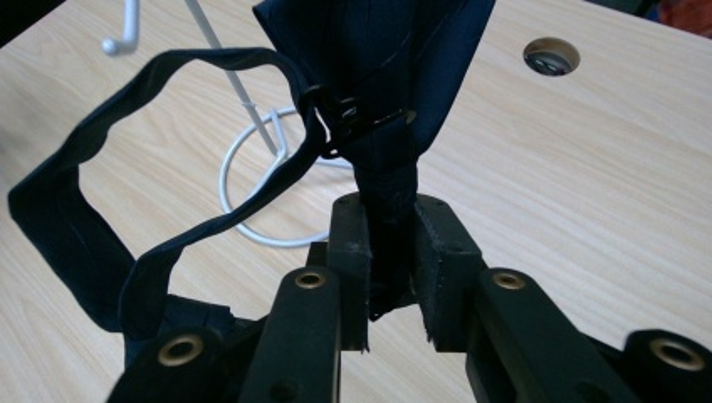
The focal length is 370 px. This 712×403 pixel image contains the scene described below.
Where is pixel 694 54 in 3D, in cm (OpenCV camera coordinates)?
(29.6, -12.8, 31.8)

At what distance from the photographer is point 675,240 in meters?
0.255

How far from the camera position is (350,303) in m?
0.078

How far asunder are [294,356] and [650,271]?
289 millimetres

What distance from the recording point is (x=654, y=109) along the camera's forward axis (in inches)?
11.78

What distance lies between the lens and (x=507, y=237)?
10.66 inches

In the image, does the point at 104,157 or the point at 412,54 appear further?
the point at 104,157

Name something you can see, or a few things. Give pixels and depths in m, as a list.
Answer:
- dark navy fabric strap [378,126]: 0.078 m
- small black plastic buckle [350,118]: 0.078 m

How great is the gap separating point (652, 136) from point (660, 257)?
10.2cm

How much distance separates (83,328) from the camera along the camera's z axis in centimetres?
28.0

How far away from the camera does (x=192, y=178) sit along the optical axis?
32.7cm

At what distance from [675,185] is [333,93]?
12.31 inches

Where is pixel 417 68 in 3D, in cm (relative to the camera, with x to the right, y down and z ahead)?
(1.3, -2.8, 7.7)

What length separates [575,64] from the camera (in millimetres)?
335

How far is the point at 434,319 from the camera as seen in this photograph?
7.9cm

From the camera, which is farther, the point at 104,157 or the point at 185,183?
the point at 104,157

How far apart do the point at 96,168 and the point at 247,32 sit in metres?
0.208

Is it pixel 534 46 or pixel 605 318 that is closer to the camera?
pixel 605 318
